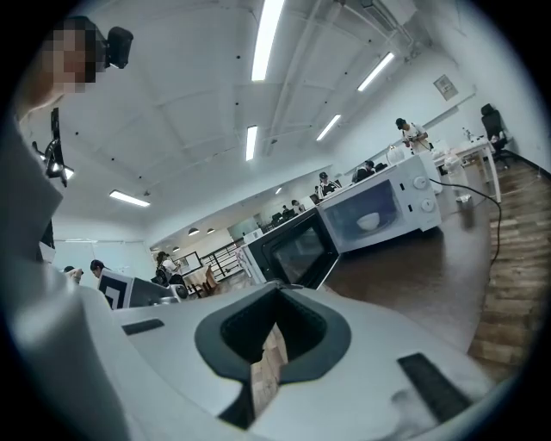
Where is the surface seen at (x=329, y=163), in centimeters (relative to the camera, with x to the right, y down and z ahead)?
(213.4, -228.1, 485.4)

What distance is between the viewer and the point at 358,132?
133.23 inches

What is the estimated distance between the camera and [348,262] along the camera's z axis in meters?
0.451

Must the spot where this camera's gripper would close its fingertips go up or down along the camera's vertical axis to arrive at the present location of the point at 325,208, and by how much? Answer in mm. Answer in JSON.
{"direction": "up", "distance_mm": 98}

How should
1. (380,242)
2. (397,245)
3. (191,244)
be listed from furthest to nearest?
(191,244) > (380,242) > (397,245)

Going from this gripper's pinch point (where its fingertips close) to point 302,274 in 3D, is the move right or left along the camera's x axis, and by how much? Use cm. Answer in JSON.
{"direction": "right", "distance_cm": 8.5}

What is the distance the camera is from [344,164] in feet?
14.859

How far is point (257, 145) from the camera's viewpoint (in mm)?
3664

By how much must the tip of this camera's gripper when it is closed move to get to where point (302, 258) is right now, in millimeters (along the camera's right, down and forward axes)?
(88, 73, 291)

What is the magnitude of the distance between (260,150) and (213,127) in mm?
1697

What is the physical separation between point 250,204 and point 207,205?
1555 mm

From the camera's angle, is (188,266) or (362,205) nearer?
(362,205)

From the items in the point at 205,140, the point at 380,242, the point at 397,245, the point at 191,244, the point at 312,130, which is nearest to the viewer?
the point at 397,245

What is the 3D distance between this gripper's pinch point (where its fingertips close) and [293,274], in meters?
0.269

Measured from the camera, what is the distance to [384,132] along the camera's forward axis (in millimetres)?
2677

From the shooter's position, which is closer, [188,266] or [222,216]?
[188,266]

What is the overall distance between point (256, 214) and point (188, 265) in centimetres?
284.6

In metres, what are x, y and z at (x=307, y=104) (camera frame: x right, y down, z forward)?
(0.801, -2.979, 2.689)

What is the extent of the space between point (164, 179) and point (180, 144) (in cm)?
124.7

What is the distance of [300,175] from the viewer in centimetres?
460.6

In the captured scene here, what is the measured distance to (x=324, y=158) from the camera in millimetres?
4864

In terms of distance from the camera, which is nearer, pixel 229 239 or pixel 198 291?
pixel 198 291

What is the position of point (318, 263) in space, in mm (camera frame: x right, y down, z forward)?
(145, 158, 432)

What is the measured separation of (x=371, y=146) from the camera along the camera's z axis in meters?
3.274

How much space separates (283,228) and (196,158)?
13.184 feet

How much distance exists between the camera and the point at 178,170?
3074mm

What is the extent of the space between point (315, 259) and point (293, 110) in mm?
3776
